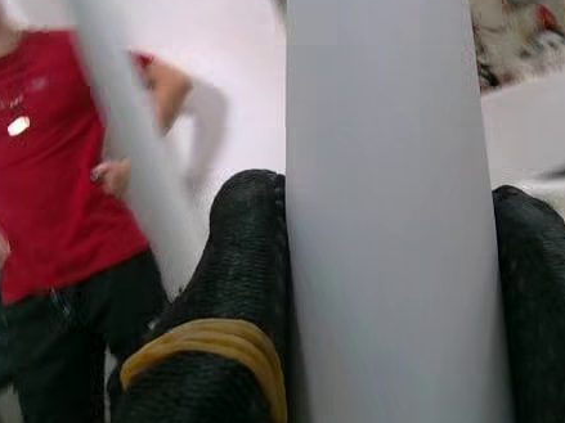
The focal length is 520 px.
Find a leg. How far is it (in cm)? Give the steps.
Pixel: (389, 190)
Edges: (285, 194), (490, 185)
Size in the image = √((490 - 285)² + (194 - 185)²) = 205 px
Actual size ≈ 3.2 cm
Distance = focal length · actual size / size in the image = 520 · 3.2 / 205 = 8.1 cm
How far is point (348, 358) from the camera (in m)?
0.070
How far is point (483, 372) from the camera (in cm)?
7.1
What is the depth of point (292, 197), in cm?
8.1
